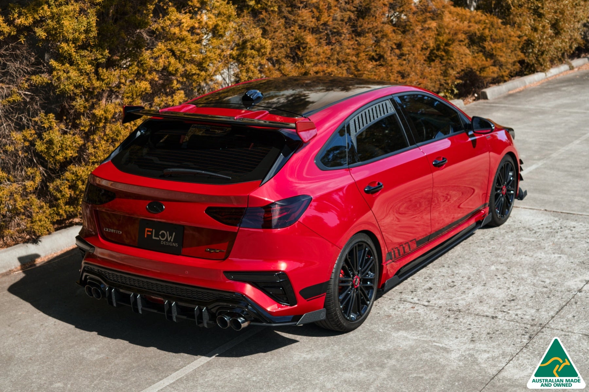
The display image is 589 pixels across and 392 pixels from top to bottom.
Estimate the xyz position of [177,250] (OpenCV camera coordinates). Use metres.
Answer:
(-0.75, 0.35, 4.17)

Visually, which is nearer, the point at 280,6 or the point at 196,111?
the point at 196,111

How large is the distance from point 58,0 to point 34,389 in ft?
12.7

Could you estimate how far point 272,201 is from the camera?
397 cm

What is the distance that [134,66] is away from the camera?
7230mm

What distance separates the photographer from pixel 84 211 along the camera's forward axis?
15.3 feet

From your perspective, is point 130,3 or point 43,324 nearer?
point 43,324

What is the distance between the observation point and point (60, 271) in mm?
6172

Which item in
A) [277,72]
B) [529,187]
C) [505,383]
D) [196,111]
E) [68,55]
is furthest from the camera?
[277,72]

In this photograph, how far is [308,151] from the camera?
4.32m

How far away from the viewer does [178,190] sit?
4117 mm

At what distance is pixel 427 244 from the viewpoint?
5473 mm

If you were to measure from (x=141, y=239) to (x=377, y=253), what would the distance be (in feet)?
5.64

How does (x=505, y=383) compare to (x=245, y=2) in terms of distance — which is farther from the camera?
(x=245, y=2)

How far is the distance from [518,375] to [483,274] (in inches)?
68.8

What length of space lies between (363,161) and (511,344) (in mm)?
1600

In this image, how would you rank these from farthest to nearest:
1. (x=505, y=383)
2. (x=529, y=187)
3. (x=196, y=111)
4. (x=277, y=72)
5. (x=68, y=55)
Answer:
(x=277, y=72)
(x=529, y=187)
(x=68, y=55)
(x=196, y=111)
(x=505, y=383)

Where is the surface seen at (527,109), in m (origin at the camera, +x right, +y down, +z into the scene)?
(4.95, -1.85, 13.95)

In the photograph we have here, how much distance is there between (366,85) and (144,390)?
9.58ft

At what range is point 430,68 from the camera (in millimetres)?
13477

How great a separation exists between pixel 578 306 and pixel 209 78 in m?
5.15

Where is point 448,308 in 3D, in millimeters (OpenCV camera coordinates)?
(1178, 863, 5023)

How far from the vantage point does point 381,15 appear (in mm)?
11727
